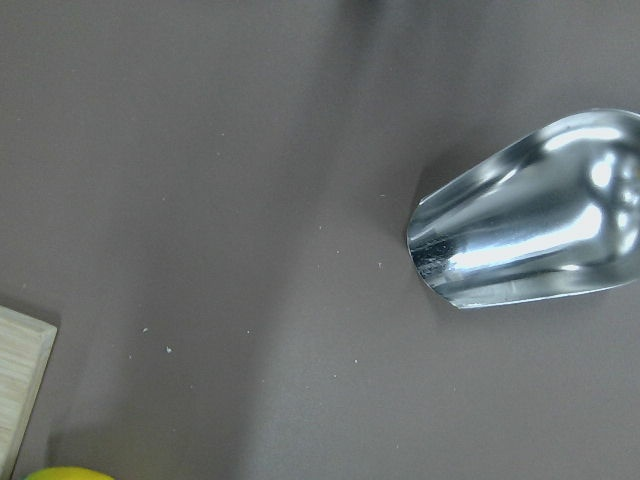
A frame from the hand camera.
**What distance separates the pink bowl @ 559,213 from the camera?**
no pink bowl visible

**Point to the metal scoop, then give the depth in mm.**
530,231, 268 mm

